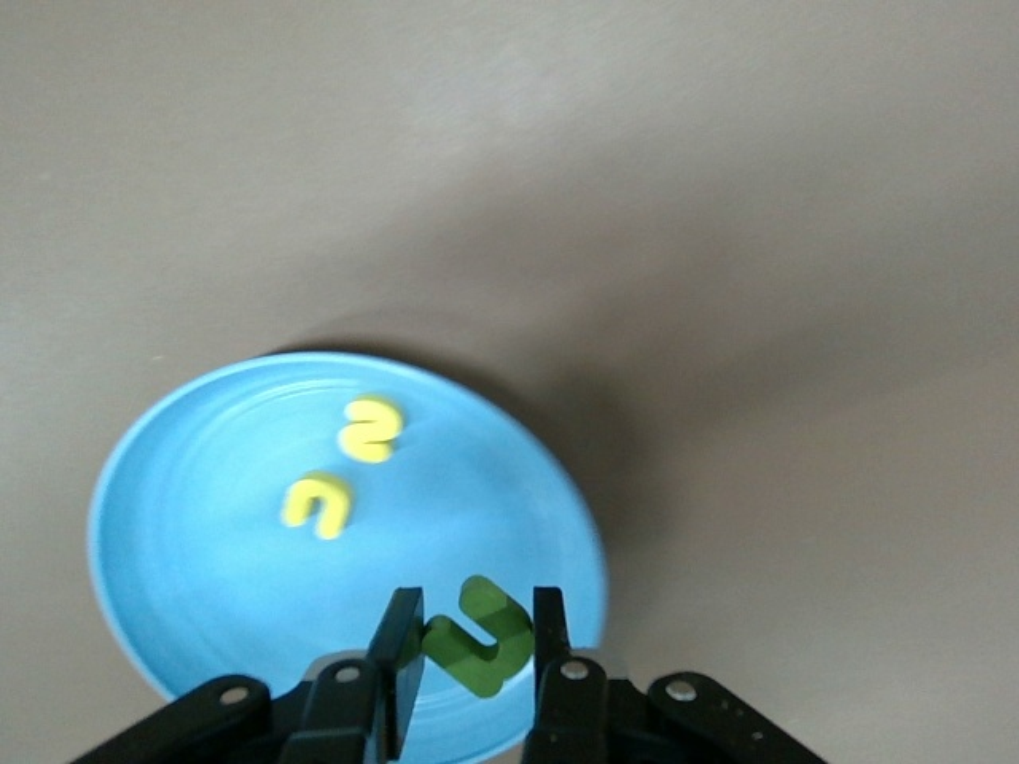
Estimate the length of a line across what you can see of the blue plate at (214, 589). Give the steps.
Real size ≈ 18.3 cm
Opposite edges: (90, 554), (568, 479)
Size in pixels = √((568 − 90)² + (554 − 479)²) = 484 px
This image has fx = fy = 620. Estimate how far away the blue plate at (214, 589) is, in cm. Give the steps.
Depth = focal length × real size / size in pixels = 620 × 18.3 / 484 = 23.4 cm
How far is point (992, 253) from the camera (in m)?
0.206
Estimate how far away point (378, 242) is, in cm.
21.2
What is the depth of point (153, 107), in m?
0.200
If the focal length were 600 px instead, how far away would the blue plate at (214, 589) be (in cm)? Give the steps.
Depth = focal length × real size / size in pixels = 600 × 18.3 / 484 = 22.7 cm
